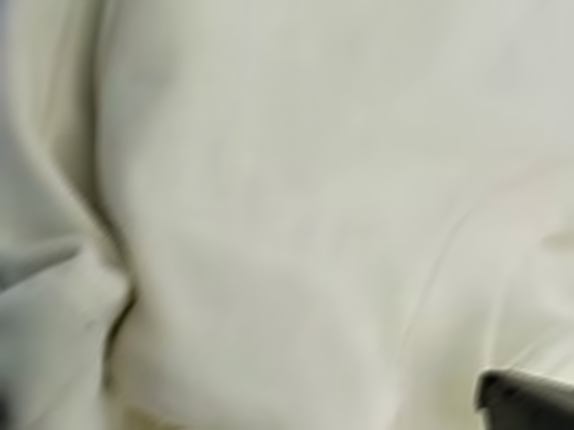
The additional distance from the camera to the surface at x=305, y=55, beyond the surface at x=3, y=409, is 4.6 cm.
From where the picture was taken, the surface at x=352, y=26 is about 13.1 cm away.
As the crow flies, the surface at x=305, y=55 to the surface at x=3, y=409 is 7.7 cm.
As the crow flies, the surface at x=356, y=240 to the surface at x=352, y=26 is 4.1 cm.
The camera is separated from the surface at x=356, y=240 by 11.8 cm.
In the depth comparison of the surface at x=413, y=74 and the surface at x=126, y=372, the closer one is the surface at x=126, y=372.
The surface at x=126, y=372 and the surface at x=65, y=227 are 2.2 cm apart.
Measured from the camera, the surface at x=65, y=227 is 9.1 cm away.
